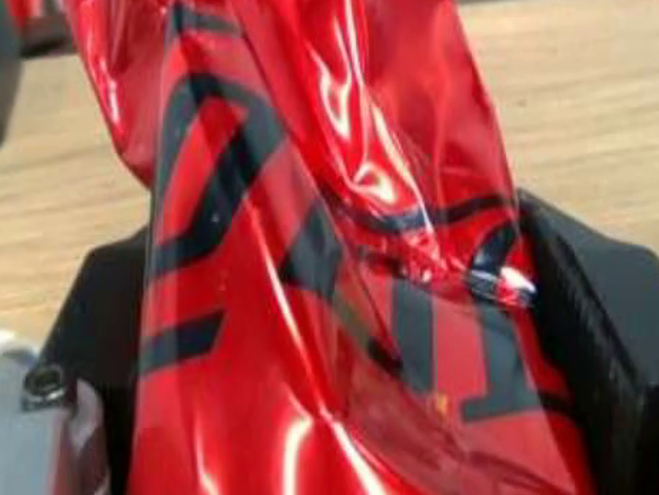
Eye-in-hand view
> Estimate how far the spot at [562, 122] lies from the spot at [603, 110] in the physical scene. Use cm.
3.1 cm
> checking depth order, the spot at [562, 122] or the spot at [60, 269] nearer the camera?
the spot at [60, 269]
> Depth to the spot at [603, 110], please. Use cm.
47.6 cm
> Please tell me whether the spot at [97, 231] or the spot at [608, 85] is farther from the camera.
the spot at [608, 85]
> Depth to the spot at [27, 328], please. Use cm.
37.4 cm
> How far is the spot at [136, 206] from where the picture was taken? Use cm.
43.2 cm
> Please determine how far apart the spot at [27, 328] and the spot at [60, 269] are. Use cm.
3.7 cm
